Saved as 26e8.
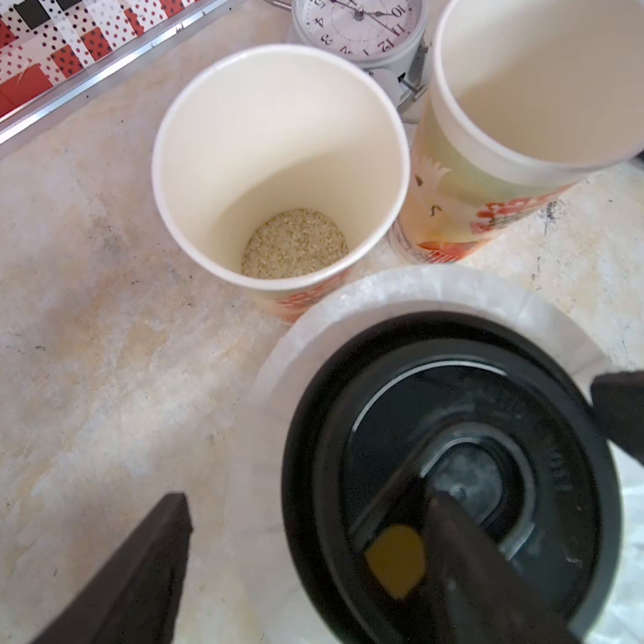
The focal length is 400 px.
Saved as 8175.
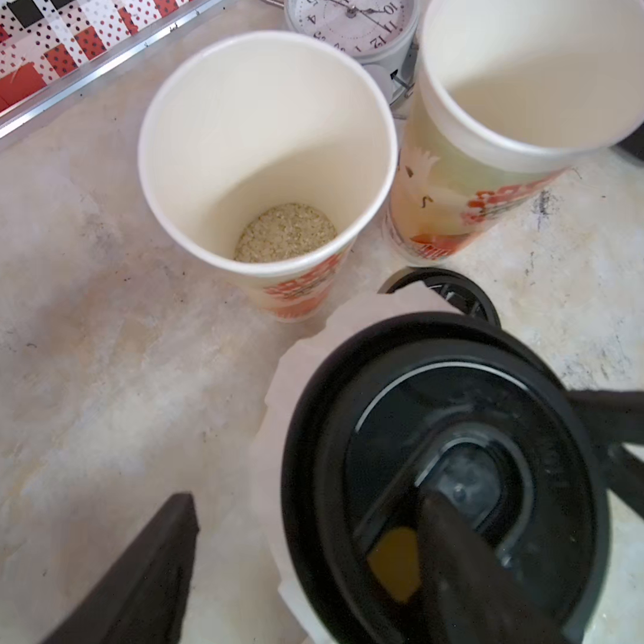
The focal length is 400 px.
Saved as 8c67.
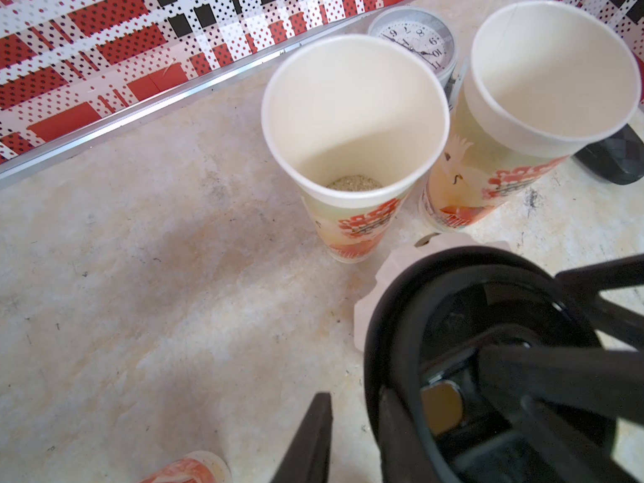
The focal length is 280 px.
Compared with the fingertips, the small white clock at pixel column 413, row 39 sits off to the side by 6.9 centimetres right.
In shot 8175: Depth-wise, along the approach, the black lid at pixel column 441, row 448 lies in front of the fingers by 0.7 centimetres.
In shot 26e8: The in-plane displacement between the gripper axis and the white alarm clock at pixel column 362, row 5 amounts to 4.7 centimetres right and 13.2 centimetres up.
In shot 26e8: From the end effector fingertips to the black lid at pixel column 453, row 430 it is 4.1 centimetres.
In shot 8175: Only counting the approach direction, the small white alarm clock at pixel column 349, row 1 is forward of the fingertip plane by 31.0 centimetres.
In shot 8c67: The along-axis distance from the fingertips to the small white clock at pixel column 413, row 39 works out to 32.2 centimetres.
